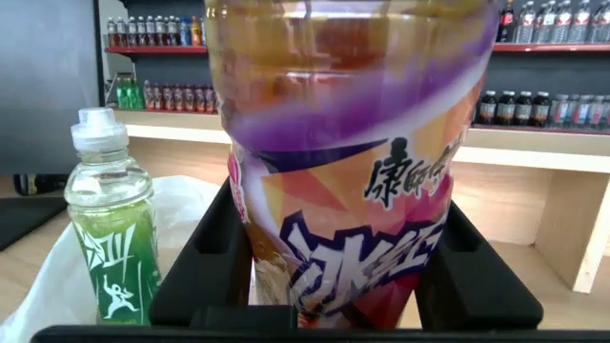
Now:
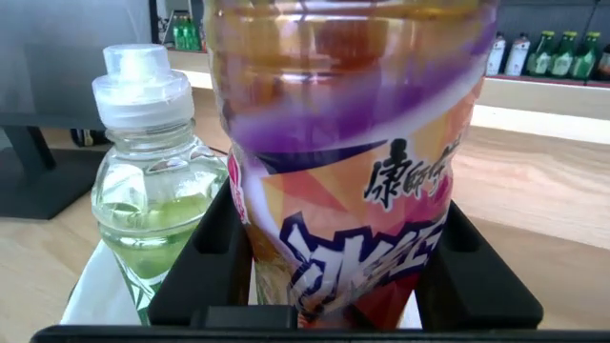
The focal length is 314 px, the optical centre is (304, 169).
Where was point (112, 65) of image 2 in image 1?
[83, 118]
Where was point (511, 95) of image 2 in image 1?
hidden
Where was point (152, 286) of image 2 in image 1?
[101, 245]
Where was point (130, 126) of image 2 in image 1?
[91, 148]
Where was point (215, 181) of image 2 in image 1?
[142, 180]
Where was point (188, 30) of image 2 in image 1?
[131, 90]
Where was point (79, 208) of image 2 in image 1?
[26, 243]
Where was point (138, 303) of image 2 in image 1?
[91, 264]
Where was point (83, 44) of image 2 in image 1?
[40, 106]
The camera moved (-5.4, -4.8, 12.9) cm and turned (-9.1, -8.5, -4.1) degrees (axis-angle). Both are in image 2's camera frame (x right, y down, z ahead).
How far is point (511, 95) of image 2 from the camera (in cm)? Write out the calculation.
Same point in image 1: hidden, so can't triangulate
Depth by eye ~ 28.4 cm
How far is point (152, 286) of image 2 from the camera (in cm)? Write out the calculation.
Same point in image 1: (101, 245)
Lens distortion: small
With the camera's turn undone = (101, 245) rotated by (9.1, 8.5, 4.1) degrees = (162, 178)
Parallax in y = 178 - 286 = -108 px
Pixels from centre = 178 - 169 = 9 px
Depth = (focal length * move down - pixels from centre * move ahead) / parallax = (314 * (-4.8) - 9 * 12.9) / (-108) = (-1507.2 - 116.1) / (-108) = -1623.3 / (-108) = 15.0 cm
